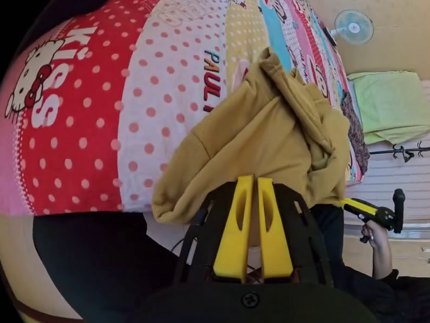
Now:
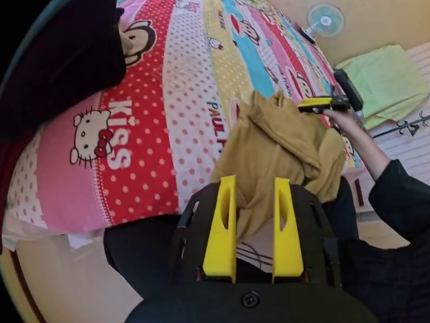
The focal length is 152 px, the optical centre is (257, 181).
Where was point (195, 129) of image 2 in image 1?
[172, 81]
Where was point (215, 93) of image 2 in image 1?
[220, 43]
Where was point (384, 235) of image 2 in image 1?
[358, 254]
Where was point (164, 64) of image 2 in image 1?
out of view
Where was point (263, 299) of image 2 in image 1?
on the gripper
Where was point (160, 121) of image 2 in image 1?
[121, 58]
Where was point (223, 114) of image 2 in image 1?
[224, 74]
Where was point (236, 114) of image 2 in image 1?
[242, 78]
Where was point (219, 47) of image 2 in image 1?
[242, 4]
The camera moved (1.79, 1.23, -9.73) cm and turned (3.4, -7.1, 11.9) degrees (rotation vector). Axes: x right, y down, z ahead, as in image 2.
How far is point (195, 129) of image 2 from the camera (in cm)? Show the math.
In image 1: (172, 81)
Lens distortion: too large to triangulate
Estimated depth: about 22.1 cm
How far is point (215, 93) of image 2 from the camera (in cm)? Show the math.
In image 1: (220, 43)
Lens distortion: too large to triangulate
Estimated depth: about 26.3 cm
